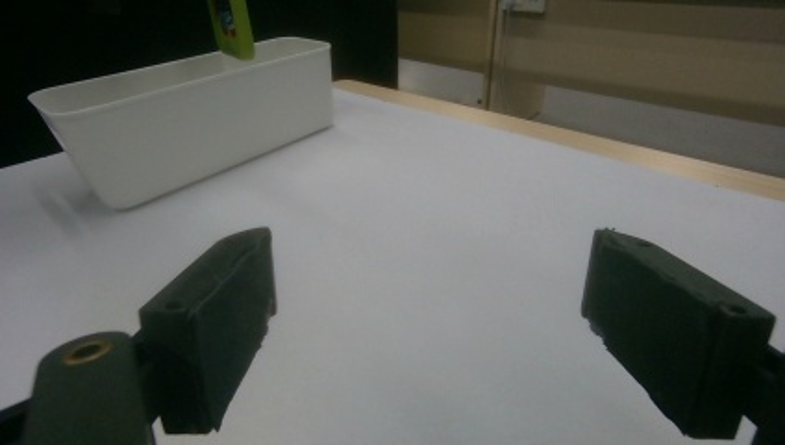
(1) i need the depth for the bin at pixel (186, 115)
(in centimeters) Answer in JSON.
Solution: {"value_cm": 36.3}
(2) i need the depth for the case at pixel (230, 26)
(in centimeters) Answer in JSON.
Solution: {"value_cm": 39.1}
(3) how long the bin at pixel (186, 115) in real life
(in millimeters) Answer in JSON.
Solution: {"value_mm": 255}
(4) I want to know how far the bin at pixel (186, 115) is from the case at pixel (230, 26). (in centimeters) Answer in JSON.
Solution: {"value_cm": 10.3}
